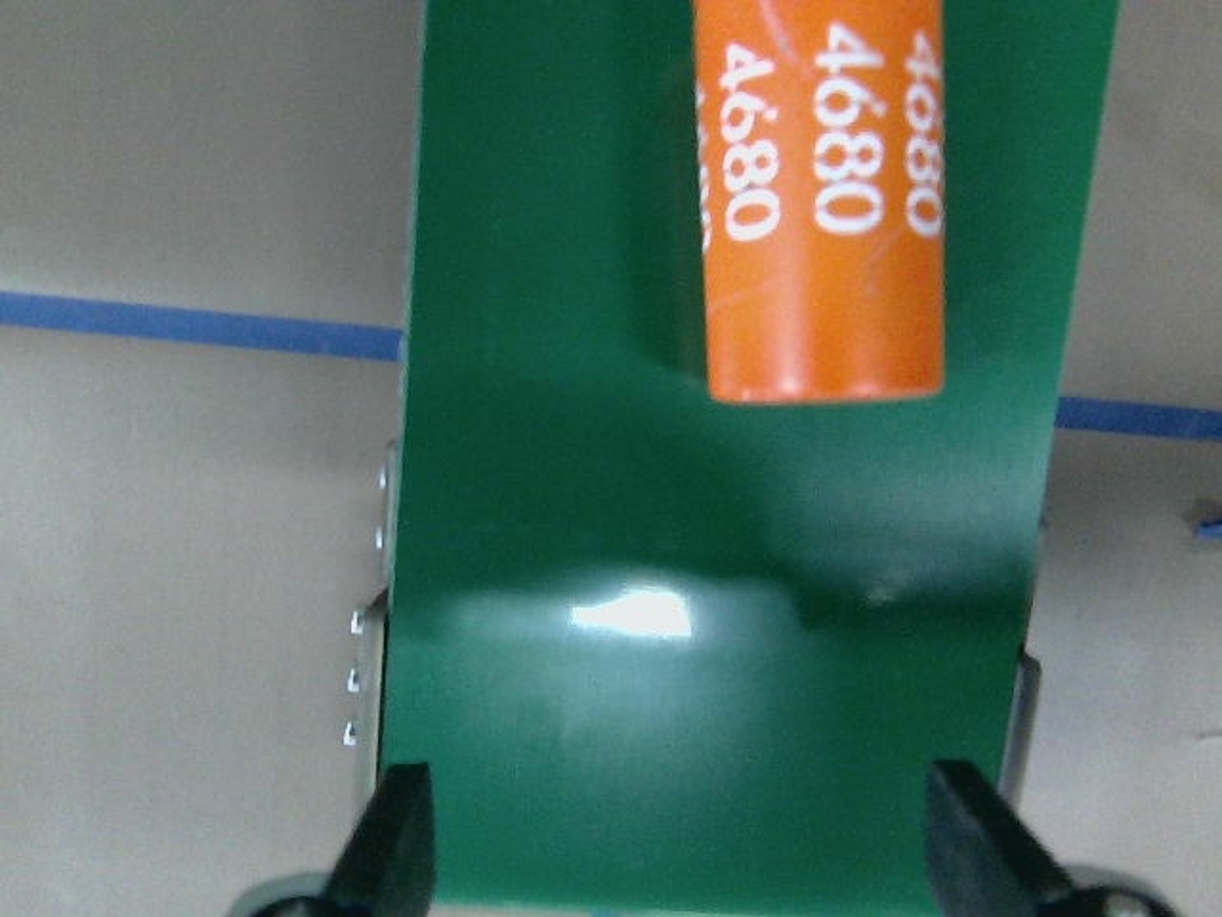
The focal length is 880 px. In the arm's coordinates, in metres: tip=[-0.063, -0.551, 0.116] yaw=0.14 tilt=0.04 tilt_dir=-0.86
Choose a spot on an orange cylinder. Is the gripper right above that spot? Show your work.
Orange cylinder: pixel (816, 90)
Going straight down, the gripper lands at: (664, 681)
Gap right in the image ≈ 0.027 m
Gap up in the image ≈ 0.125 m
Image right, in the arm's axes = (cos(yaw), sin(yaw)) = (cos(0.14), sin(0.14)) = (0.990, 0.140)
Image up, in the arm's axes = (-sin(yaw), cos(yaw)) = (-0.140, 0.990)
Move = gap right * image right + gap up * image up = 0.027 * (0.990, 0.140) + 0.125 * (-0.140, 0.990) = (0.009, 0.128) m
Goal = tip + move = (-0.063, -0.551) + (0.009, 0.128) = (-0.054, -0.423) m
Distance to move = sqrt(0.009^2 + 0.128^2) = 0.128 m
Lined up (within 0.02 m)? 0.128 >= 0.02, so no
